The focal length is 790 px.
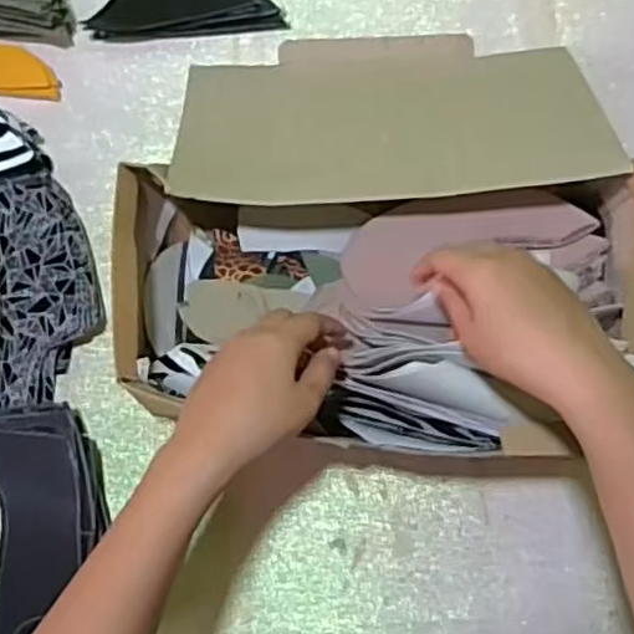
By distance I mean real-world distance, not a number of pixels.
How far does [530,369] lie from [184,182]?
12.09 inches

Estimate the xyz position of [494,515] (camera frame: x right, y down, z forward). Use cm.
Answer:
(12.6, 14.2, 57.6)

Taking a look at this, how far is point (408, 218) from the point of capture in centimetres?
57.7

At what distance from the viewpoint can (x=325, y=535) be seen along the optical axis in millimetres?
573

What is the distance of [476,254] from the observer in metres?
0.441

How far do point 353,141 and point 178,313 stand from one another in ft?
0.639

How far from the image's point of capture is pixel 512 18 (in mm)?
680

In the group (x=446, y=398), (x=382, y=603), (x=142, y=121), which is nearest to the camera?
(x=446, y=398)

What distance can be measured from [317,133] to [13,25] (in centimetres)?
27.2

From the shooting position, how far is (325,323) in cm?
49.2

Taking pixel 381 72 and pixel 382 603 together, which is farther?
pixel 381 72

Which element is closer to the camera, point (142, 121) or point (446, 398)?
point (446, 398)

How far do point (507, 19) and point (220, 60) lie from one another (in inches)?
9.67

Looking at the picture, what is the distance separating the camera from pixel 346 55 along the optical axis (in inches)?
26.57

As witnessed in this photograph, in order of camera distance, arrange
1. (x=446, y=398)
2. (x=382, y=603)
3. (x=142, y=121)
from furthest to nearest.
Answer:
(x=142, y=121), (x=382, y=603), (x=446, y=398)

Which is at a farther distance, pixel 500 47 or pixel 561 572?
pixel 500 47

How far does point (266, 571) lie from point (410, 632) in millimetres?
108

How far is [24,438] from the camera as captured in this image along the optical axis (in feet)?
1.824

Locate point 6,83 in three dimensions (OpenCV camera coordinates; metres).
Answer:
(-0.262, -0.197, 0.655)

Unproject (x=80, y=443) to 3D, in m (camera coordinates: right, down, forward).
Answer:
(-0.169, 0.090, 0.557)

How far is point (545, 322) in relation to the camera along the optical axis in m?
0.409

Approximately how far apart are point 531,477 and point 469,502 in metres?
0.048

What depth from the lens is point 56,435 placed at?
557 millimetres
